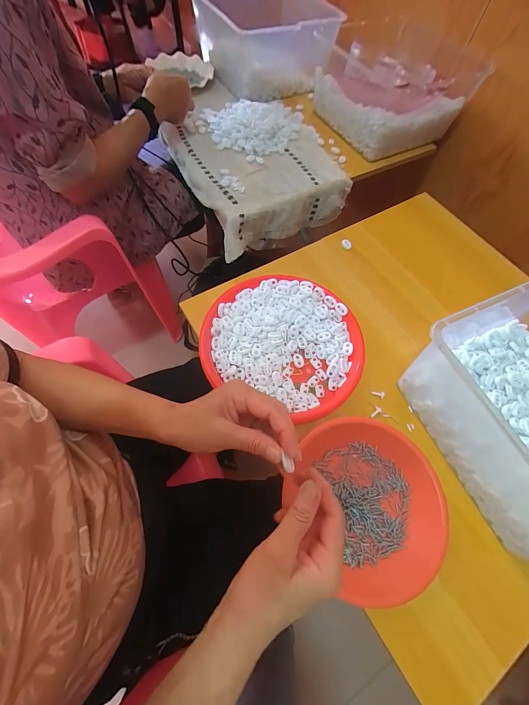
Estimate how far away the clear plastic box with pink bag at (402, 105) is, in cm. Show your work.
Edge pixels: (316, 70), (491, 69)
True size ≈ 40.8 cm
Size in the image = √((491 − 316)² + (70 − 69)²) = 175 px
Focal length ≈ 280 px
Depth = focal length × true size ÷ size in the image = 280 × 40.8 ÷ 175 = 65.3 cm
